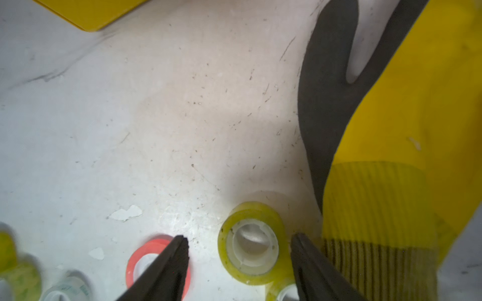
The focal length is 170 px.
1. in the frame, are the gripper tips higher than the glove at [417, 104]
no
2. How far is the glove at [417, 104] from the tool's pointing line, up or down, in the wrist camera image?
up: 6.9cm
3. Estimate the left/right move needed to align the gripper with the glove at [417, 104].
right: 8.5cm
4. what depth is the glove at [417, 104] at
8.0cm
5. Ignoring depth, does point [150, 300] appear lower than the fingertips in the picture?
yes
